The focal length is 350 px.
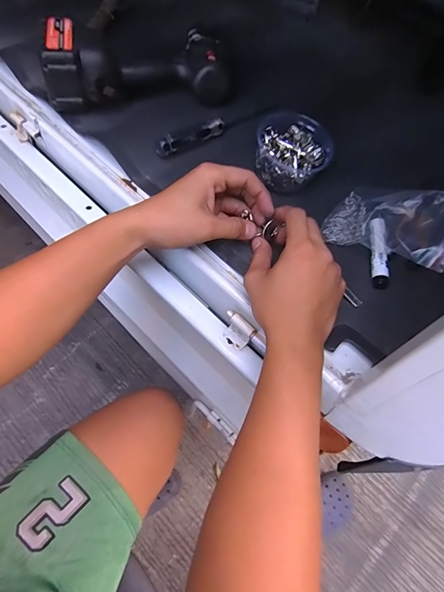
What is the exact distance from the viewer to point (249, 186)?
1.203ft

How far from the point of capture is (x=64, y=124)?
48.3 cm

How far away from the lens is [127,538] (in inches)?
19.00

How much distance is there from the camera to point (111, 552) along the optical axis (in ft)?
1.505

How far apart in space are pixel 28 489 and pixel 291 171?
0.520m

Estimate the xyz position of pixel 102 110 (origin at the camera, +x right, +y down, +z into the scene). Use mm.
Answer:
(-168, -260, 490)

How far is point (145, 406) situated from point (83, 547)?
0.626 ft

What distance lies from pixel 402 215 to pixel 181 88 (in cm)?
35.6

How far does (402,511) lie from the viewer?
945 mm

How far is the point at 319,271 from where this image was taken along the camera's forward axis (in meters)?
0.319

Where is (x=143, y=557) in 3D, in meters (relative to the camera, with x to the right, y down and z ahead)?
(-0.194, 0.652, 0.871)

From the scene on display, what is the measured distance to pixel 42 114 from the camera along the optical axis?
1.621ft

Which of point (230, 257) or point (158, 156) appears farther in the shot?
point (158, 156)

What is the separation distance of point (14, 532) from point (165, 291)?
0.343 metres

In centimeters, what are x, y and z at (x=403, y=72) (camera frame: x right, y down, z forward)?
(31.8, -39.2, 61.2)

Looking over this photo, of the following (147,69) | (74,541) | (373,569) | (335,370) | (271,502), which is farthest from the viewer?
(373,569)

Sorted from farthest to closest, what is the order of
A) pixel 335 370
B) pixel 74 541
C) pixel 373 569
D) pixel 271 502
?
pixel 373 569 > pixel 74 541 > pixel 335 370 > pixel 271 502

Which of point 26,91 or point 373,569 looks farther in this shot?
point 373,569

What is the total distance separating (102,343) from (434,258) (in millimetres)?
1009

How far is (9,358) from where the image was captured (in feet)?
1.062

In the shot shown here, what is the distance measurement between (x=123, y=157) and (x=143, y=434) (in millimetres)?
404

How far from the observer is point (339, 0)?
67.4 cm

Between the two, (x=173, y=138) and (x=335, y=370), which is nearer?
(x=335, y=370)
